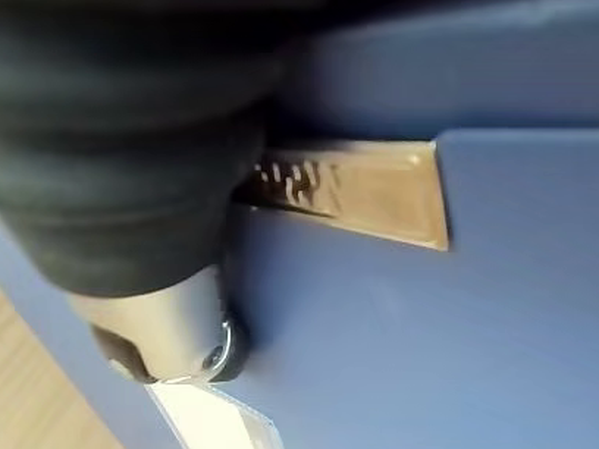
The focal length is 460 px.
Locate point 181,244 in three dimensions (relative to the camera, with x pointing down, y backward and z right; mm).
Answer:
(3, -74, -18)

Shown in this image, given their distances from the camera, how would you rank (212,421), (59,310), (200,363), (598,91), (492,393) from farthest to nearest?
(59,310)
(212,421)
(200,363)
(492,393)
(598,91)

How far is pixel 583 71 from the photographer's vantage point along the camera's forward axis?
0.142ft

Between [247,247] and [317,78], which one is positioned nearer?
[317,78]

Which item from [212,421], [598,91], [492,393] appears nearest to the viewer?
[598,91]

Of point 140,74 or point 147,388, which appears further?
point 147,388

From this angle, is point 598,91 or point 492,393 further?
point 492,393

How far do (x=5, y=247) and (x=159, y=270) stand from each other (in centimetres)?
12.5

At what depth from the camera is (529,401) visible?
6.3 centimetres

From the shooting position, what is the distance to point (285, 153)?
0.223 feet

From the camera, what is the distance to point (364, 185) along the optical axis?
0.063m

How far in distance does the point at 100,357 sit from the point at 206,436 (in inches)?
2.09

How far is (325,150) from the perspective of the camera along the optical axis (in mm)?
64

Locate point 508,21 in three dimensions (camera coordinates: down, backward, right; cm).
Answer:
(-2.0, -4.5, 2.1)

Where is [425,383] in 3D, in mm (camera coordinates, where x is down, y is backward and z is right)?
(27, -75, 21)

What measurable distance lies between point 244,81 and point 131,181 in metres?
0.019

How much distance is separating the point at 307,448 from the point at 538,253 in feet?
0.274

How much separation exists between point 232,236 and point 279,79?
33 millimetres

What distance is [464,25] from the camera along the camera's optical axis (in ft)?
0.157

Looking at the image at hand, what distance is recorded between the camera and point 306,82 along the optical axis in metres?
0.063

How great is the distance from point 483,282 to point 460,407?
26 mm

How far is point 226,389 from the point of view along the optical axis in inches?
4.84

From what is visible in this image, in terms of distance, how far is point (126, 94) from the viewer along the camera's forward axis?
0.055m
